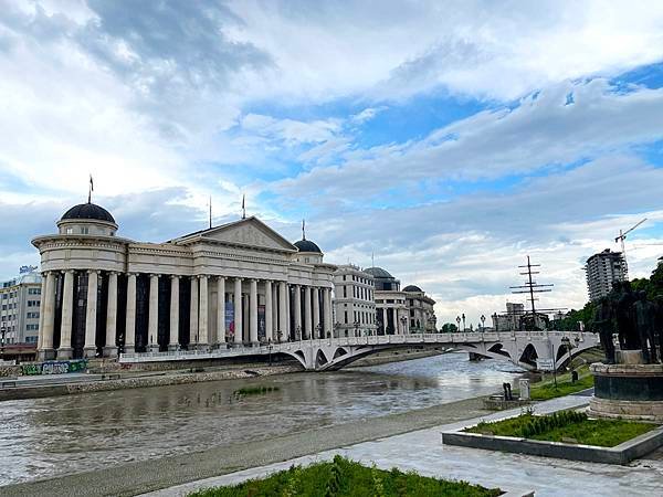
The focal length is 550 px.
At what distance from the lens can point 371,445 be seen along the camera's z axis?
58.1ft

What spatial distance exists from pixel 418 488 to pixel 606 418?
1065 centimetres

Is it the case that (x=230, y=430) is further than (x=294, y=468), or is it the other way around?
(x=230, y=430)

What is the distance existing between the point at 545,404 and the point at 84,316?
225 feet

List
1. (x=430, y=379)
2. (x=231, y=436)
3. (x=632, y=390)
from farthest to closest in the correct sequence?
(x=430, y=379), (x=231, y=436), (x=632, y=390)

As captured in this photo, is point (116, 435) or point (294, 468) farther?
point (116, 435)

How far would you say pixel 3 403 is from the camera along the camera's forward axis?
149ft

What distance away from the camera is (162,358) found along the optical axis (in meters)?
72.8

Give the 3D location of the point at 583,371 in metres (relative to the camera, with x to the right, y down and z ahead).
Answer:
(22.86, 11.16, 49.66)

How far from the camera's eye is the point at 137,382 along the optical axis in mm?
58844

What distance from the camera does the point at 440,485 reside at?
11.4 meters

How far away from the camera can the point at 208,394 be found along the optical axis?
49562 millimetres

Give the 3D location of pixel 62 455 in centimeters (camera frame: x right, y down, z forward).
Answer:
(-1105, 851, 2253)

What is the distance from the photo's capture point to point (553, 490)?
37.3 ft

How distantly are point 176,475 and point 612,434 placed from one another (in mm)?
12397

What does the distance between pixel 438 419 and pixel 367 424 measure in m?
3.35

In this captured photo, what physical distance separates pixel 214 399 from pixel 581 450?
1416 inches

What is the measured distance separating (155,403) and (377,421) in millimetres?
24144

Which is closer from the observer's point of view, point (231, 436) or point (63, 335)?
point (231, 436)

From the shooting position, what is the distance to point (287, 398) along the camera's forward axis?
44.2 metres

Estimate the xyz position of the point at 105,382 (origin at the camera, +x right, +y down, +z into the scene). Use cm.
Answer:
(-2313, 1374, 5612)

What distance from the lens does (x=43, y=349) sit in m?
75.5

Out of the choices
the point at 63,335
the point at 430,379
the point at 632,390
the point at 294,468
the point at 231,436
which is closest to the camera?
the point at 294,468
